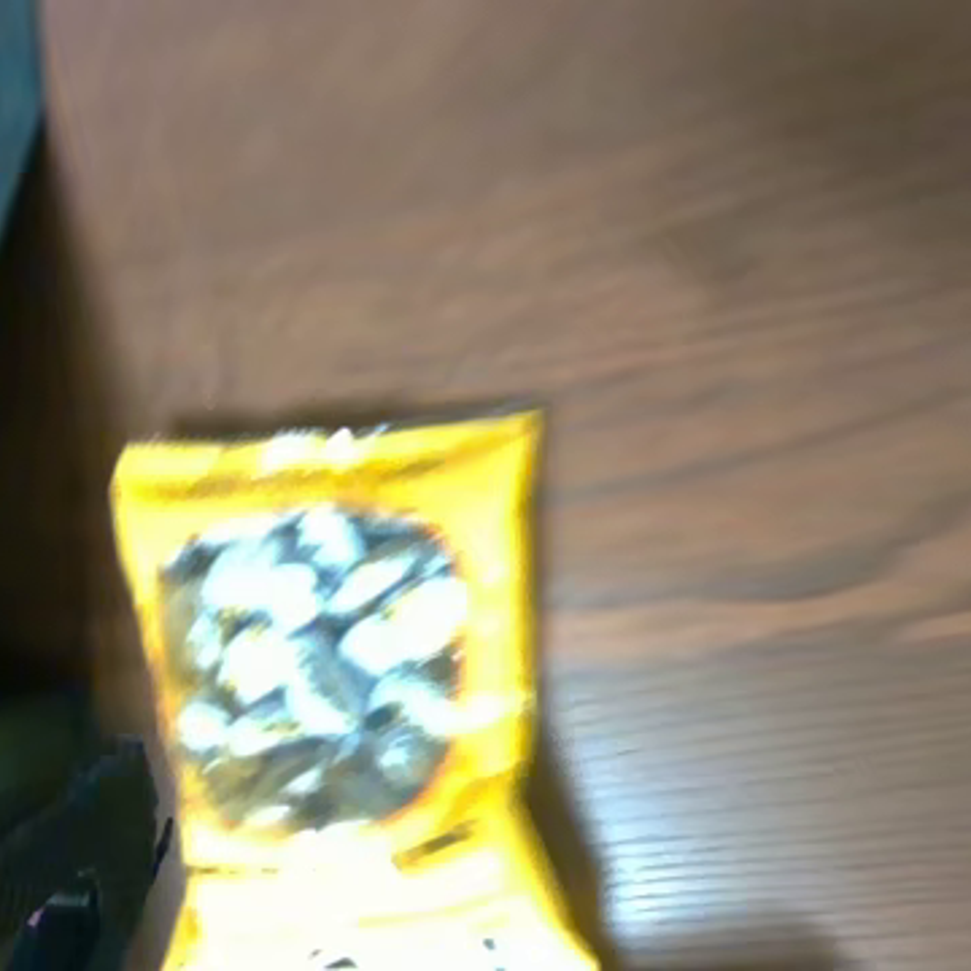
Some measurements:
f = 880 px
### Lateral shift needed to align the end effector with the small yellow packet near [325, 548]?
2.4 in to the left

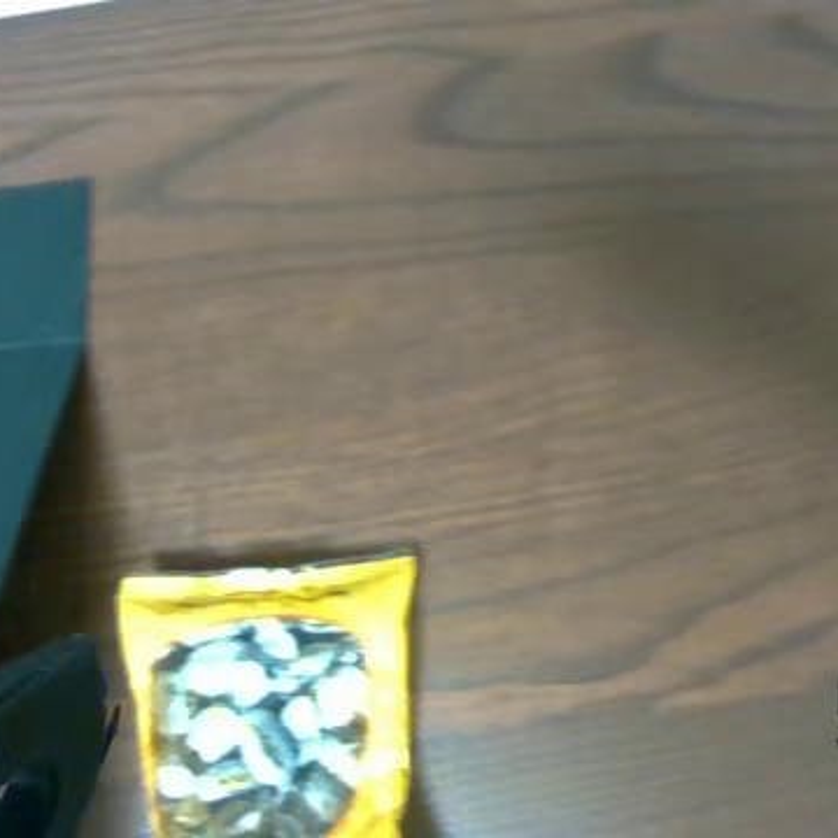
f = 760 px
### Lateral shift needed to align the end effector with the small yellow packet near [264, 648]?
2.8 in to the left

